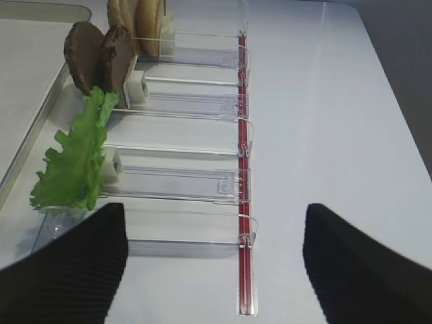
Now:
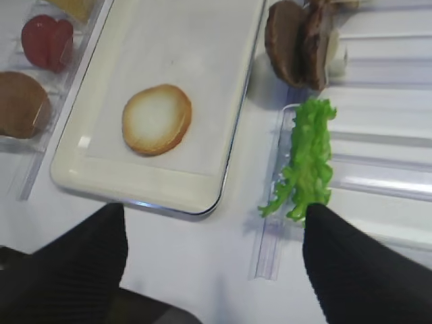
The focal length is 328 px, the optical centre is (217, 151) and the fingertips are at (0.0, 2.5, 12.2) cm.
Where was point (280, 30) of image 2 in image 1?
[80, 43]
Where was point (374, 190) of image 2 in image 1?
[155, 196]
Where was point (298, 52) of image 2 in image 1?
[99, 71]
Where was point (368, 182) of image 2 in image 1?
[152, 189]
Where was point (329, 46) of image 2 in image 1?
[128, 70]
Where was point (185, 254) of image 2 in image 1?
out of view
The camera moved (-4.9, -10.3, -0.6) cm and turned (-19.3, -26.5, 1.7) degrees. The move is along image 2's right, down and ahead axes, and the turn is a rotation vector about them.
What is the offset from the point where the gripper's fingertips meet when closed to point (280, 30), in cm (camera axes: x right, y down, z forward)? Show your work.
Match in image 1: (80, 43)
Lens distortion: small
Corrected for the turn = (80, 43) rotated by (19.3, 26.5, -1.7) degrees = (226, -82)
Shift in y = -82 - 30 = -112 px
Pixels from centre = -82 - 151 = -233 px
Depth = (focal length · move down - pixels from centre · move ahead) / shift = (328 · (-10.3) - (-233) · (-0.6)) / (-112) = (-3378.4 - 139.8) / (-112) = -3518.2 / (-112) = 31.4 cm
Right of the camera ≈ 5.9 cm
Down from the camera ≈ -11.5 cm
Offset = (right, down, depth) - fingertips = (5.9, -11.5, 31.4) - (0.0, 2.5, 12.2) = (5.9, -14.0, 19.2) cm
Between the fingers? no
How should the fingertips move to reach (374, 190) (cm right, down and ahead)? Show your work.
Match in image 1: (155, 196)
Lens distortion: small
Corrected for the turn = (155, 196) rotated by (19.3, 26.5, -1.7) degrees = (311, 82)
Shift in y = 82 - 190 = -108 px
Pixels from centre = 82 - 151 = -69 px
Depth = (focal length · move down - pixels from centre · move ahead) / shift = (328 · (-10.3) - (-69) · (-0.6)) / (-108) = (-3378.4 - 41.4) / (-108) = -3419.8 / (-108) = 31.7 cm
Right of the camera ≈ 14.9 cm
Down from the camera ≈ 3.7 cm
Offset = (right, down, depth) - fingertips = (14.9, 3.7, 31.7) - (0.0, 2.5, 12.2) = (14.9, 1.2, 19.5) cm
Between the fingers? no
